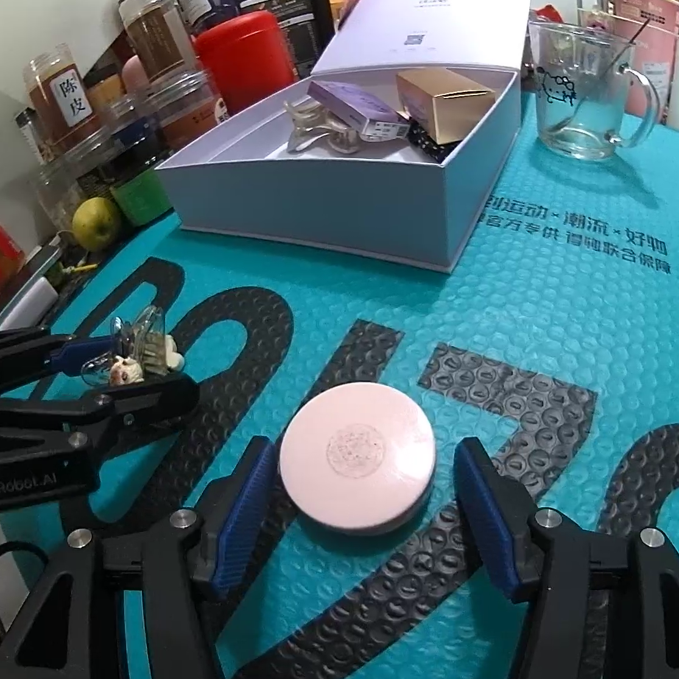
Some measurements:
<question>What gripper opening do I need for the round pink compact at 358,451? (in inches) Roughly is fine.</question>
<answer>About 2 inches, judging by the image.</answer>
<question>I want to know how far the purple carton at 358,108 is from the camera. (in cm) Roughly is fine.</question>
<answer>I'd estimate 25 centimeters.</answer>
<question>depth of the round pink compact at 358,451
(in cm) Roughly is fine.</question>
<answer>The camera is 11 centimeters from the round pink compact at 358,451.</answer>
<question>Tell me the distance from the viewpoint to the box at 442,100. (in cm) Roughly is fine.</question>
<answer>About 20 centimeters.</answer>
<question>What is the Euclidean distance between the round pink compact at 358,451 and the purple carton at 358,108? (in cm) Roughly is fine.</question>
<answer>25 centimeters or so.</answer>
